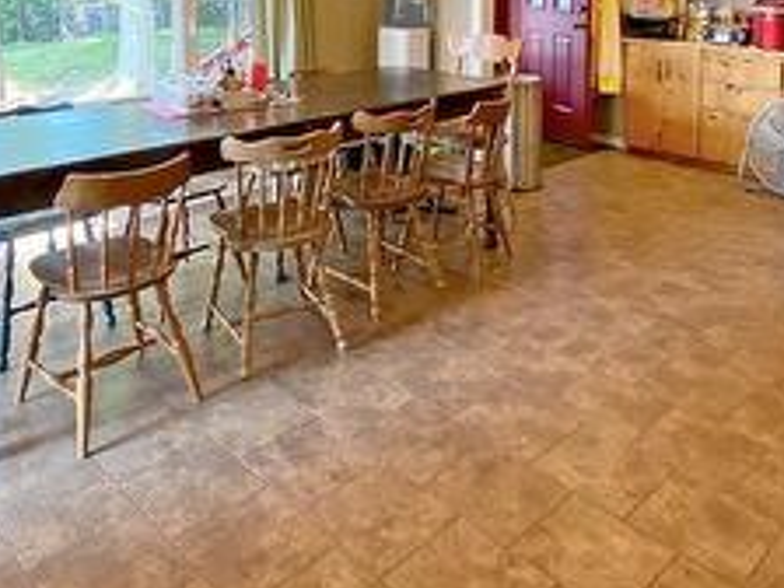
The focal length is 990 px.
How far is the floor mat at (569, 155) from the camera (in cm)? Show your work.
Endpoints: (543, 146), (598, 150)
Physical size: about 38.8 cm
Size in the image = sqrt((598 - 543)^2 + (150 - 146)^2) = 55 px
Distance = focal length * physical size / size in the image = 990 * 38.8 / 55 = 698.4 cm
